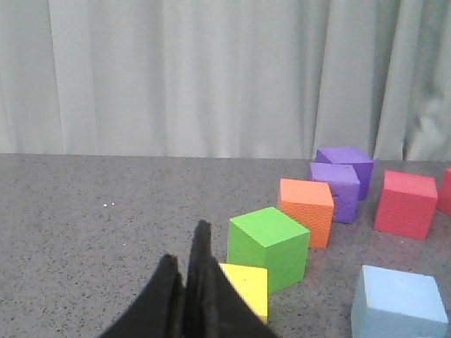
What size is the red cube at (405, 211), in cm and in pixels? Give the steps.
Real span ~ 8.2 cm
Edge pixels: (401, 235), (413, 174)
Apparent span = sqrt((413 - 401)**2 + (235 - 174)**2) = 62 px
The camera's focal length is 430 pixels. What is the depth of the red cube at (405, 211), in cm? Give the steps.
Distance = focal length * real span / apparent span = 430 * 8.2 / 62 = 56.9 cm
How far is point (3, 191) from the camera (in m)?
0.639
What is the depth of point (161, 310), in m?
0.088
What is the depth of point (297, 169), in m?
0.730
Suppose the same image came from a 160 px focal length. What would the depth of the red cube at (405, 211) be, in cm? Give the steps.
Distance = focal length * real span / apparent span = 160 * 8.2 / 62 = 21.2 cm
